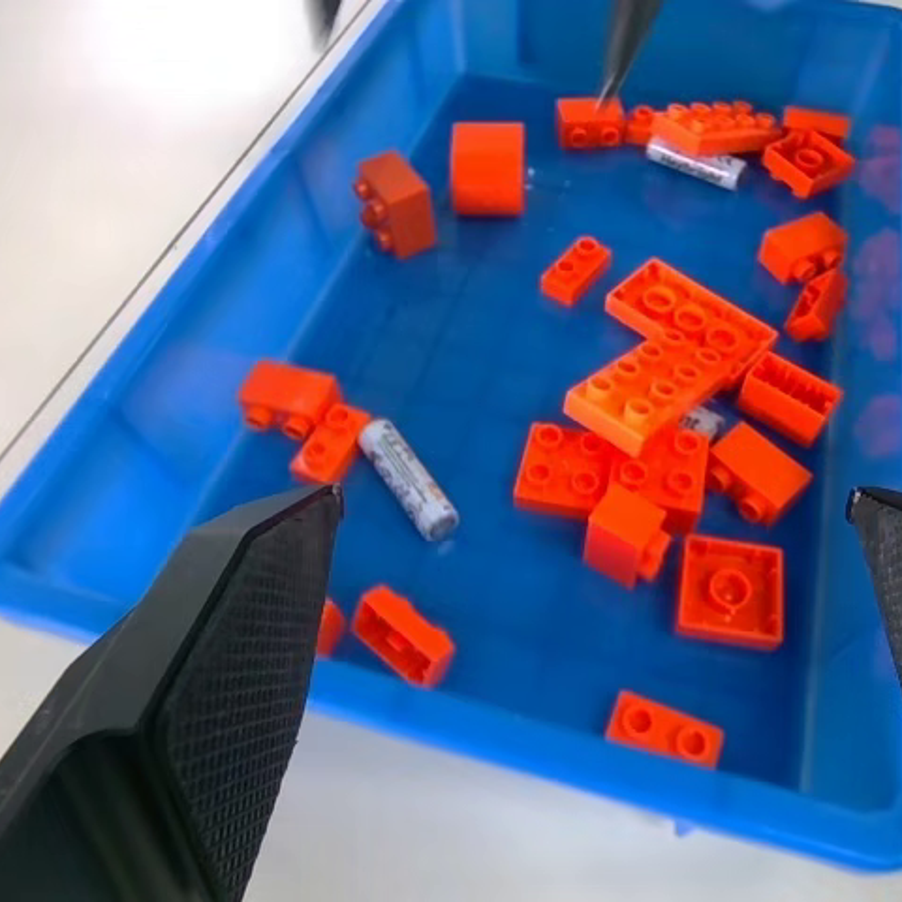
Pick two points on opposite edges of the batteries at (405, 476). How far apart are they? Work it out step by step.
Physical span ~ 4.7 cm
Endpoints: (368, 425), (449, 536)
Span in the image = sqrt((449 - 368)**2 + (536 - 425)**2) = 137 px
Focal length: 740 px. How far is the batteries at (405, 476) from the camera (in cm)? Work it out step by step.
Depth = focal length * physical span / span in the image = 740 * 4.7 / 137 = 25.4 cm
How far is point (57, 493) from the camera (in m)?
0.189
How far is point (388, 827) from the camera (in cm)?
19.7
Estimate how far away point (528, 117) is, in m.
0.365
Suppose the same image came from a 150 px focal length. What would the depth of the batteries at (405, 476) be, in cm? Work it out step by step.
Depth = focal length * physical span / span in the image = 150 * 4.7 / 137 = 5.1 cm
